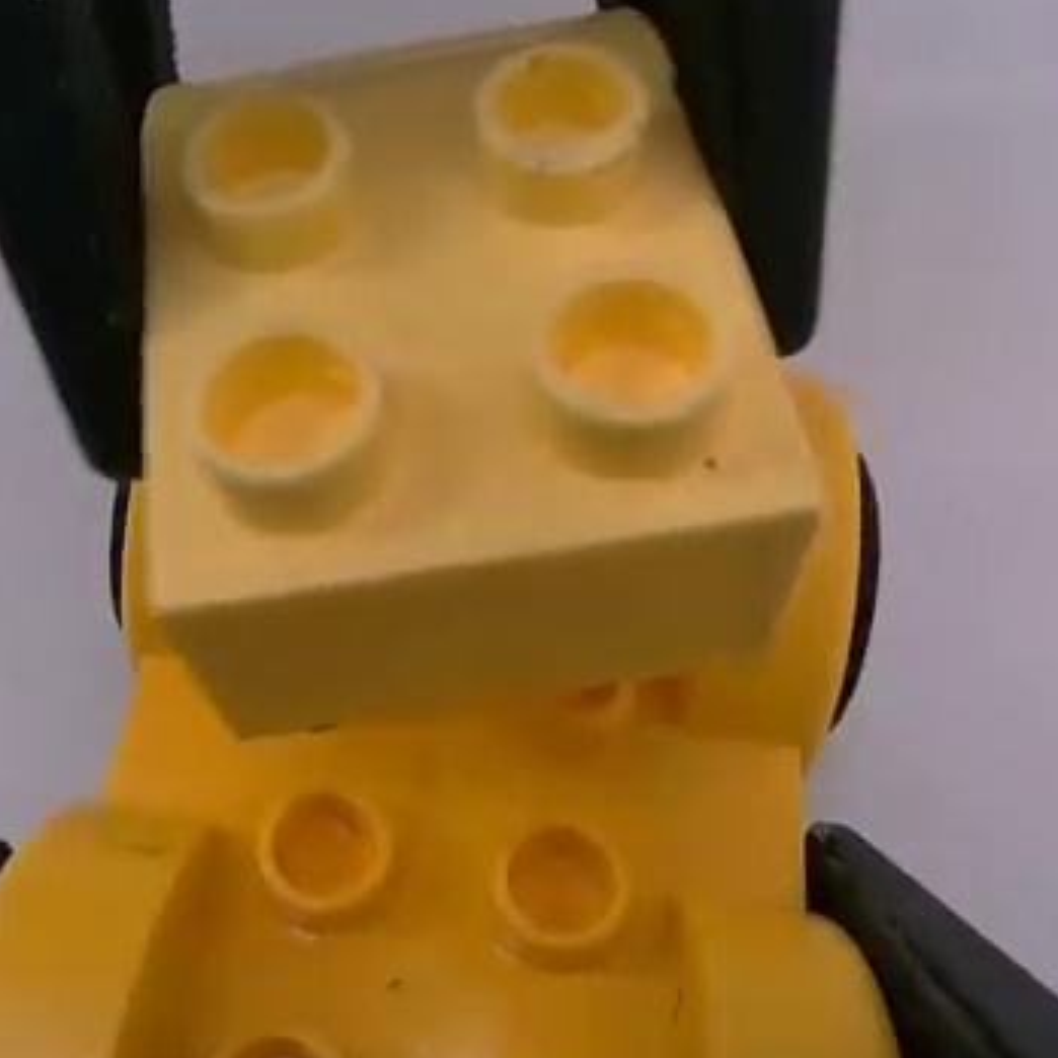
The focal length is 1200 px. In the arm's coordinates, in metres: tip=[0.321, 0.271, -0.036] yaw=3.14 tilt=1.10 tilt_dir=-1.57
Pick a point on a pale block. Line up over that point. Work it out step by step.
Pale block: at (478, 408)
Going straight down, the gripper lands at: (398, 904)
Offset right in the picture ≈ 0.005 m
Offset up in the picture ≈ 0.009 m
Picture right, in the arm's axes = (cos(yaw), sin(yaw)) = (cos(3.14), sin(3.14)) = (-1.000, 0.002)
Picture up, in the arm's axes = (-sin(yaw), cos(yaw)) = (-0.002, -1.000)
Move = offset right · picture right + offset up · picture up = 0.005 · (-1.000, 0.002) + 0.009 · (-0.002, -1.000) = (-0.005, -0.009) m
Goal = tip + move = (0.321, 0.271) + (-0.005, -0.009) = (0.316, 0.262) m
Length of the move = √((-0.005)² + (-0.009)²) = 0.010 m
Lined up before moving (within 0.02 m)? 0.010 < 0.02, so yes
